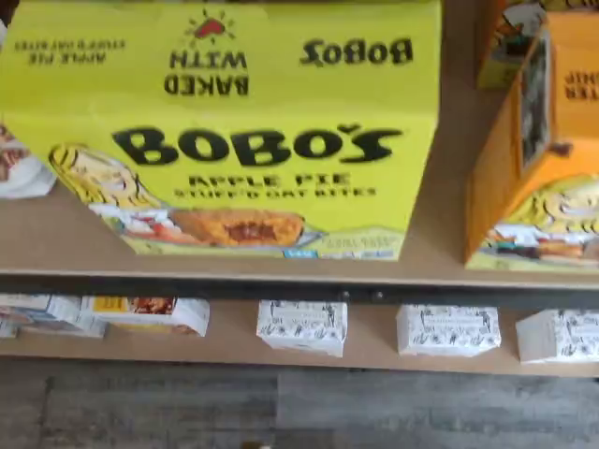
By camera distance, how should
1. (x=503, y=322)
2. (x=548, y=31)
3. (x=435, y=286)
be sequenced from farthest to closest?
(x=503, y=322) → (x=435, y=286) → (x=548, y=31)

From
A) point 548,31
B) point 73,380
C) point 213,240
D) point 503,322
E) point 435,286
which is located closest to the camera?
point 548,31

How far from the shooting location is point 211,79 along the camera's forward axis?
0.192 m

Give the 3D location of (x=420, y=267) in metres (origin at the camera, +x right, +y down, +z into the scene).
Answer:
(0.065, 0.019, 0.324)

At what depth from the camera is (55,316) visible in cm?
83.4

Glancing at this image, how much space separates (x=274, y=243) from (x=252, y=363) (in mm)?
775

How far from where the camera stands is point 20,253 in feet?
1.126

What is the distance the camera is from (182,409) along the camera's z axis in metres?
1.024

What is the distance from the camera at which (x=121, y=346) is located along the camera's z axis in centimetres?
99.5

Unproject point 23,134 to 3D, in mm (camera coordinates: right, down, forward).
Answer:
(-104, -37, 209)

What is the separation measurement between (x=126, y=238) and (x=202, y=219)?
0.212ft

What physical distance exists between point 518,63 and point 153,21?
0.721 ft

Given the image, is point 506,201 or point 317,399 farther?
point 317,399

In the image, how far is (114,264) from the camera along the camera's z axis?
33.8cm

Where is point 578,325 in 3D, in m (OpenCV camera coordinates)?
(0.365, 0.123, 0.764)

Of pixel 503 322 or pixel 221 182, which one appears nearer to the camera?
pixel 221 182

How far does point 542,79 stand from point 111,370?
1016 mm

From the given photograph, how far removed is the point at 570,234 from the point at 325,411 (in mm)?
819

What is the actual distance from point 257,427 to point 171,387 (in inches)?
6.91

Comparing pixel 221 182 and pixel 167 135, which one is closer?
pixel 167 135

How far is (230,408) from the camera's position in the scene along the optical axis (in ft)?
3.340

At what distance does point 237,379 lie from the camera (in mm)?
1033

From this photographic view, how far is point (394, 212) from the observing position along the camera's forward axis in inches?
10.15
